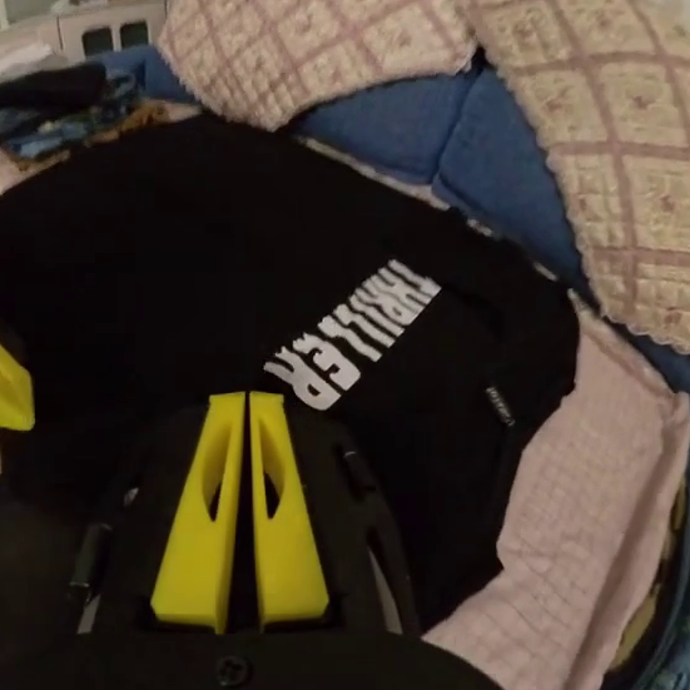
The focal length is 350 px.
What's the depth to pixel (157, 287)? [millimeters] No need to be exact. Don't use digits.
three hundred ninety-four millimetres

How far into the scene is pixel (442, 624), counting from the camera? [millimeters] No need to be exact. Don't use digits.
two hundred forty millimetres

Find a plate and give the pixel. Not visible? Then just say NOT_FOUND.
NOT_FOUND

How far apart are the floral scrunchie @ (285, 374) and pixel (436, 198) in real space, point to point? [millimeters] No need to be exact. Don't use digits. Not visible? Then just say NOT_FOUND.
NOT_FOUND

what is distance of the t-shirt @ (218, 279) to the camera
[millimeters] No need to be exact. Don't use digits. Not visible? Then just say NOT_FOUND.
four hundred twenty millimetres

